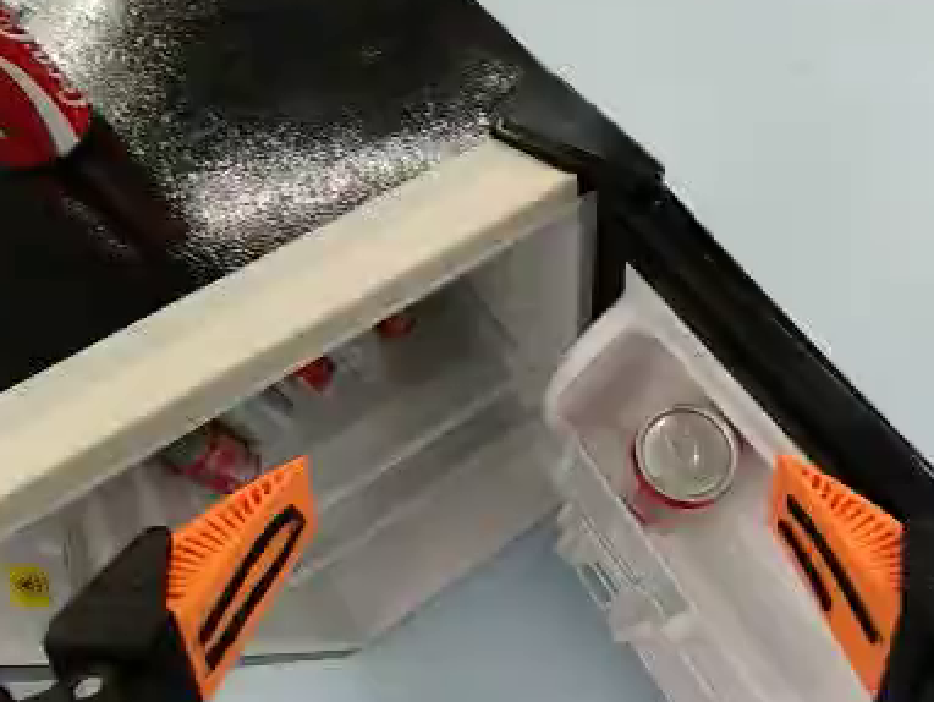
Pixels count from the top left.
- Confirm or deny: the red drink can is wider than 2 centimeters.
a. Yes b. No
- a. Yes
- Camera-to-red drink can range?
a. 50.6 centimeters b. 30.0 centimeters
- b. 30.0 centimeters
